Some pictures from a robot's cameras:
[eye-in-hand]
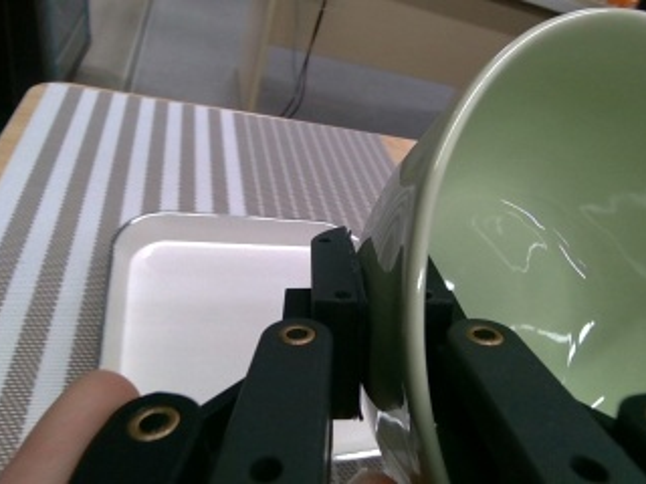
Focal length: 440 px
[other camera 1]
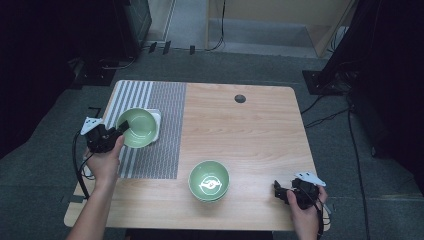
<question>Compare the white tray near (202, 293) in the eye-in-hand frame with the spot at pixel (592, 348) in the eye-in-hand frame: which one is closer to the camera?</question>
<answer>Looks like the spot at pixel (592, 348) in the eye-in-hand frame.</answer>
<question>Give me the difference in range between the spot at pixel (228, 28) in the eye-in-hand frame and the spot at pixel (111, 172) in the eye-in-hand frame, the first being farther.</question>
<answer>Depth difference is 2017 millimeters.</answer>
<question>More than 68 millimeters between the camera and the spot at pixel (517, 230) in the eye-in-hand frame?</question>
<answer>yes</answer>
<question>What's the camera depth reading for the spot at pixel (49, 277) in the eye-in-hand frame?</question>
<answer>It's 227 millimeters away.</answer>
